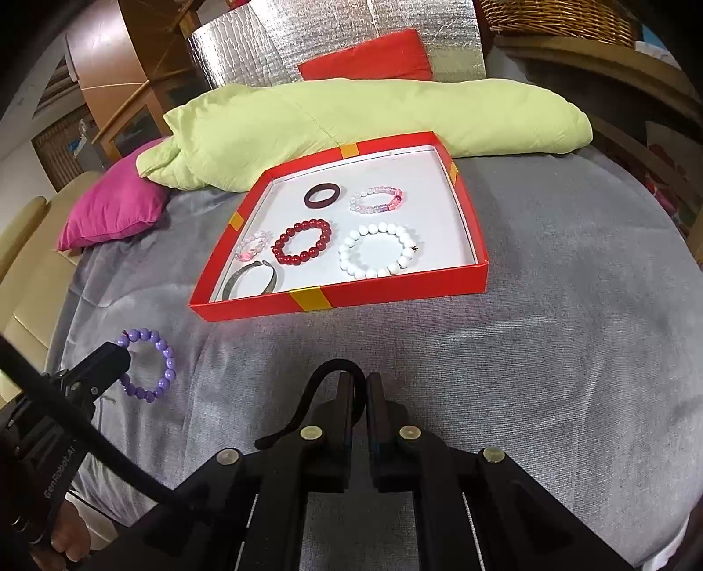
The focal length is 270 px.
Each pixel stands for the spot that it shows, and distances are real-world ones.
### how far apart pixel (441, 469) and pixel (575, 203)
32.9cm

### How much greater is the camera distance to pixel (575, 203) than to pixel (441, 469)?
16.0cm

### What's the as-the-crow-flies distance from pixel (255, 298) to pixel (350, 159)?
26.3cm

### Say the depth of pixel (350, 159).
34.8cm

